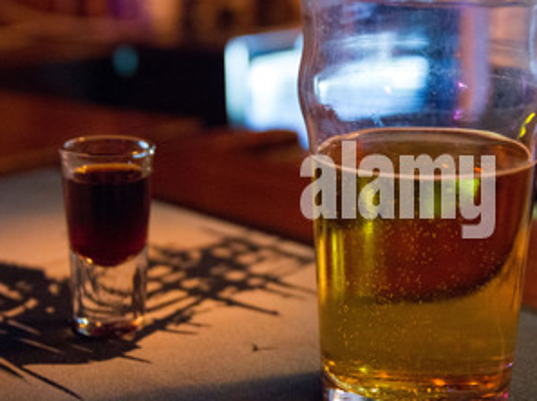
Q: Judging by the image, how wide do you think the dark liquid in shot glass @ (107, 212) is in centimeters? Digits only.
A: 3.1
Q: What distance separates the amber beer @ (423, 277) from the dark liquid in shot glass @ (107, 212) in centimeters? Digits only.
A: 15.0
